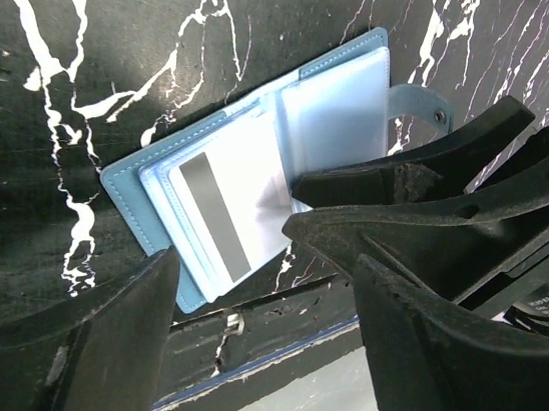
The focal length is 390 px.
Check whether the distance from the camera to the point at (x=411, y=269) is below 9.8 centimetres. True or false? False.
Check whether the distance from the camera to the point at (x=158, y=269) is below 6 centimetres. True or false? False.
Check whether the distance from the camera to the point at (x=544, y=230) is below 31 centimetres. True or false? True.
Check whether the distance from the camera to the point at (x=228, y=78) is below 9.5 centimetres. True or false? False.
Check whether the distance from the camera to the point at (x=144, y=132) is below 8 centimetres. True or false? False.
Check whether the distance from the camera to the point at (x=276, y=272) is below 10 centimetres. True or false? False.
